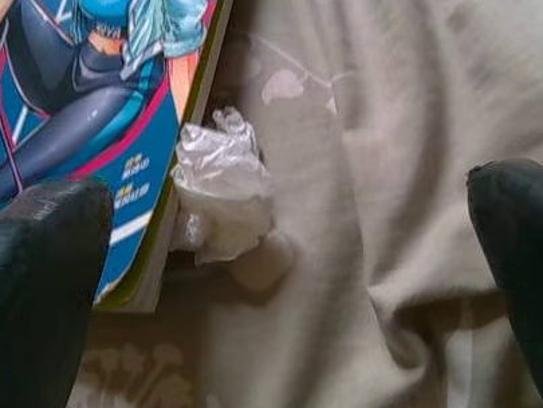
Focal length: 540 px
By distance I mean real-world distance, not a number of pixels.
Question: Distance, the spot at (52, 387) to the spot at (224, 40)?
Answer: around 0.149m

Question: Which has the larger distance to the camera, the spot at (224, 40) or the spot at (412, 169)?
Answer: the spot at (224, 40)

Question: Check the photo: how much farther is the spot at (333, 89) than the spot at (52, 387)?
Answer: around 0.102m

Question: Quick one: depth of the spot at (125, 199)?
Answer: around 0.170m

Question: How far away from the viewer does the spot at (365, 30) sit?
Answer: around 0.182m

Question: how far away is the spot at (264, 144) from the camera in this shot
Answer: around 0.180m

